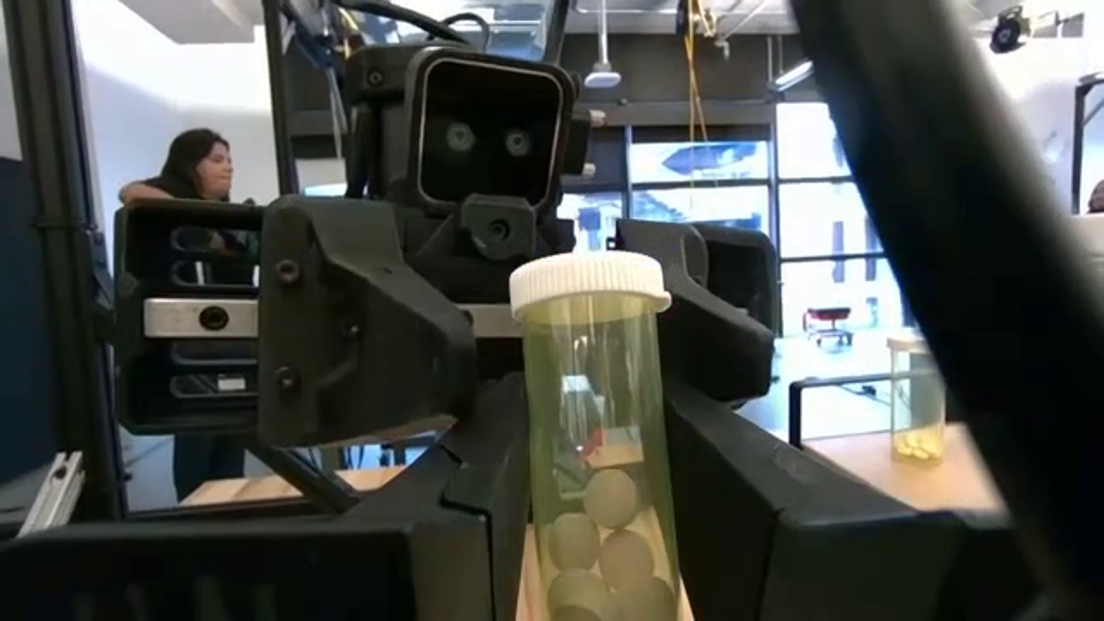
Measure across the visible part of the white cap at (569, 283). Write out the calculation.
Real size ≈ 2.5 cm
Endpoints: (509, 285), (663, 280)
Size in the image = √((663 - 509)² + (285 - 280)²) = 154 px
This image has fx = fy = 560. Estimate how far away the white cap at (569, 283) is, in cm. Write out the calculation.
Depth = focal length · real size / size in the image = 560 · 2.5 / 154 = 9.1 cm
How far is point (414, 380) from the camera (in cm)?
8.9
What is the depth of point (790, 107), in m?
4.116
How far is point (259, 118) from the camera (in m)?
3.759
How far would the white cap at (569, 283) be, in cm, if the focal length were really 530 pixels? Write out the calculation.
Depth = focal length · real size / size in the image = 530 · 2.5 / 154 = 8.6 cm
